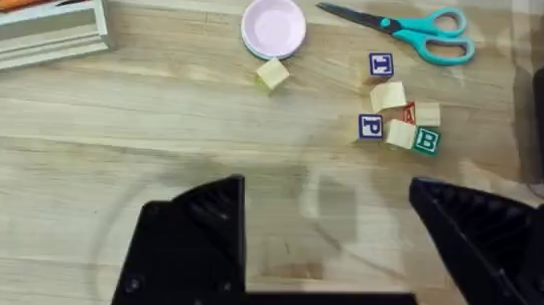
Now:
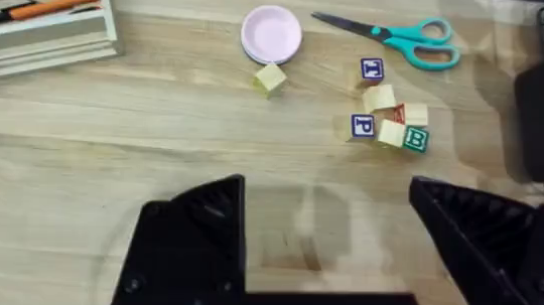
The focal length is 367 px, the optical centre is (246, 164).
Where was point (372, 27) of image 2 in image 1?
[381, 19]
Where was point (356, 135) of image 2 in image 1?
[363, 136]
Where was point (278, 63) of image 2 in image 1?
[281, 59]
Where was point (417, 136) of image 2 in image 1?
[428, 137]
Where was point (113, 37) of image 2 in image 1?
[103, 31]
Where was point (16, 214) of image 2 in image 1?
[4, 221]
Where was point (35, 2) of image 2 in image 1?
out of view
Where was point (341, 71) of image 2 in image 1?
[347, 67]
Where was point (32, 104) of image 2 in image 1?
[19, 102]
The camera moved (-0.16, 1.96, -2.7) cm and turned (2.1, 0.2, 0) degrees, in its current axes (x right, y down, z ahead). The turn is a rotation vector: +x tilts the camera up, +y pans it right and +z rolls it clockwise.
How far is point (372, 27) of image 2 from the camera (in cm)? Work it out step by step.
Same point in image 1: (381, 19)
Lens distortion: small
Corrected for the turn = (381, 19) rotated by (-2.1, -0.2, 0) degrees = (378, 35)
Shift in y = 35 - 27 = 8 px, too small to triangulate
Depth ≈ 51.7 cm
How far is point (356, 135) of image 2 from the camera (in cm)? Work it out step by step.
Same point in image 1: (363, 136)
Lens distortion: small
Corrected for the turn = (363, 136) rotated by (-2.1, -0.2, 0) degrees = (361, 150)
Shift in y = 150 - 135 = 15 px
Pixels from centre = 150 - 164 = -14 px
Depth = (focal length · move down - pixels from centre · move ahead) / shift = (367 · 1.96 - (-14) · (-2.7)) / 15 = (719.32 - 37.8) / 15 = 681.52 / 15 = 45.4 cm
